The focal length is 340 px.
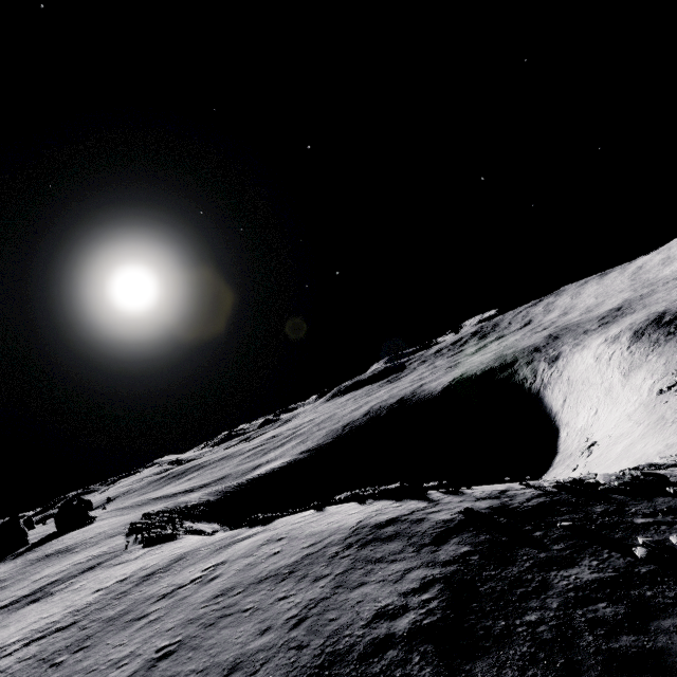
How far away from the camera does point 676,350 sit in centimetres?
5022

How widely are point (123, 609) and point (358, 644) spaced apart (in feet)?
46.9

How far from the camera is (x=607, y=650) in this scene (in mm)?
7406

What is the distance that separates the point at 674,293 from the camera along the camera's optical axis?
3135 inches

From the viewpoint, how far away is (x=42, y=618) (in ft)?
67.8

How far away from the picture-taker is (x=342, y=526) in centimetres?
1642

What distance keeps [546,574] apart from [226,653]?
9985 millimetres

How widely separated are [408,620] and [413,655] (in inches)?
43.1

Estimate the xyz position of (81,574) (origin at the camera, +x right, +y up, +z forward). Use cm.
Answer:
(-2142, -1974, 2827)

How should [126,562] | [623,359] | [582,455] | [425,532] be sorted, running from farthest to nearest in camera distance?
1. [623,359]
2. [582,455]
3. [126,562]
4. [425,532]

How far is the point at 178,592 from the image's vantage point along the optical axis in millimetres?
15867

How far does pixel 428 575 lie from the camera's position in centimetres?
1112

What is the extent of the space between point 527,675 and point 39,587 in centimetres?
4091

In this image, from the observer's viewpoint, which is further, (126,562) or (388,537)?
(126,562)

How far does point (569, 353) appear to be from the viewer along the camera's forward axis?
243 ft

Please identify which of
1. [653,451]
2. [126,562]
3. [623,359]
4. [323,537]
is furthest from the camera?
[623,359]

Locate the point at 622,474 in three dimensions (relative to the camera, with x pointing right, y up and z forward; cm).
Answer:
(1442, -690, 1719)

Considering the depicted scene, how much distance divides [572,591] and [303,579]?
8.88m

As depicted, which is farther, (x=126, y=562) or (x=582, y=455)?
(x=582, y=455)

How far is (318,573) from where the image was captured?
12.9 meters

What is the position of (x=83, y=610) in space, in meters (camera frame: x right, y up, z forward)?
(-14.28, -15.23, 18.92)

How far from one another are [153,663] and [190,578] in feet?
21.0

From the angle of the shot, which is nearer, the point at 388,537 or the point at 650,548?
the point at 650,548
